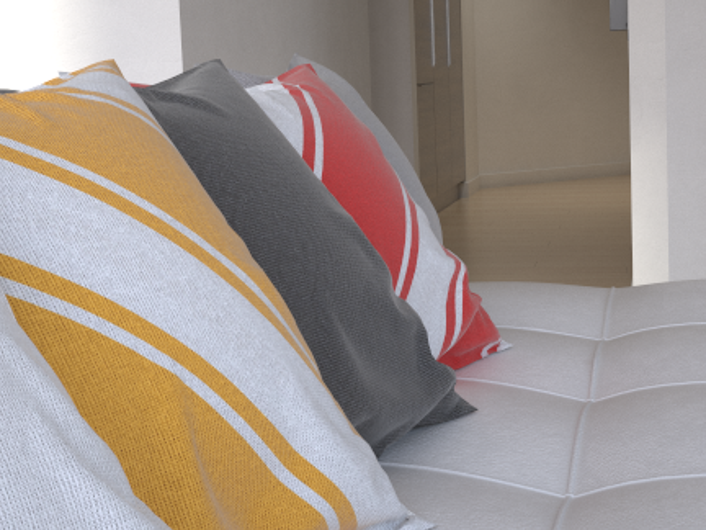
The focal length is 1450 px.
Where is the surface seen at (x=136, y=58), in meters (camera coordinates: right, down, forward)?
(-0.58, -0.56, 3.89)

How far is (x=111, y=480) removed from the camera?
0.78m

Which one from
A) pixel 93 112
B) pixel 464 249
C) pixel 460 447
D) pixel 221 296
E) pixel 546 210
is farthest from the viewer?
pixel 546 210

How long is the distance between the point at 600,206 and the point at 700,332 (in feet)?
21.1

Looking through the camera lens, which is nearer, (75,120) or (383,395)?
(75,120)

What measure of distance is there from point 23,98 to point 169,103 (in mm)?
315

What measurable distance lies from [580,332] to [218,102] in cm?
94

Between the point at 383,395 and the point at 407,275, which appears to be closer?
the point at 383,395

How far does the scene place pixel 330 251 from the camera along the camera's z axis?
141 cm

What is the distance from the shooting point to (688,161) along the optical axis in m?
4.28

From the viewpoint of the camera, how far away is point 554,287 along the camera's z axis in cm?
253

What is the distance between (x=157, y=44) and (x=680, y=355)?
230 centimetres

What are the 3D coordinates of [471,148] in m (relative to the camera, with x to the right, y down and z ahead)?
(0.78, -0.77, 9.61)

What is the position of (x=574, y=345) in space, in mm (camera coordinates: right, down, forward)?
(311, 113, 2043)

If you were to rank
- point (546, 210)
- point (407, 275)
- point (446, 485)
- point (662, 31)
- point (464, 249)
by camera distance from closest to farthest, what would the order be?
point (446, 485) → point (407, 275) → point (662, 31) → point (464, 249) → point (546, 210)

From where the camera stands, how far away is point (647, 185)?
4.31 meters

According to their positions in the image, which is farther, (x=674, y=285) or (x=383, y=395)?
(x=674, y=285)

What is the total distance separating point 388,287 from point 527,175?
881cm

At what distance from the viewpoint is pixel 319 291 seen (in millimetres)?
1360

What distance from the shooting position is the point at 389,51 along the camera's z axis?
7367 mm

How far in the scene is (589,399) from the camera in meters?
1.82

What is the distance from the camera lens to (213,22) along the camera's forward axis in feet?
13.6

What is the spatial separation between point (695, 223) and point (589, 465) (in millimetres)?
2957
